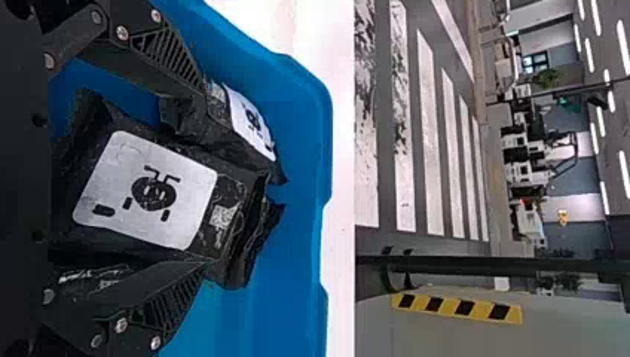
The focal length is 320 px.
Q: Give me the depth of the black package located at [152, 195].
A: Roughly 0.183 m.
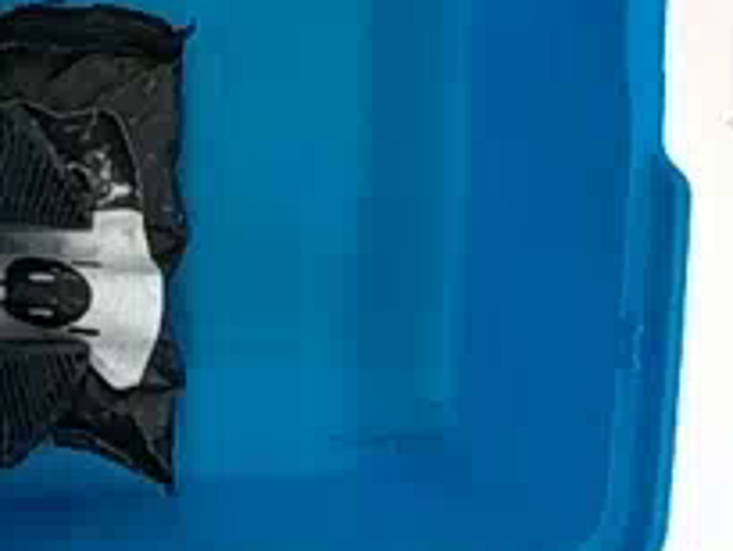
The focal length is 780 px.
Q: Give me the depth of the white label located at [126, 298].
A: Roughly 0.180 m.
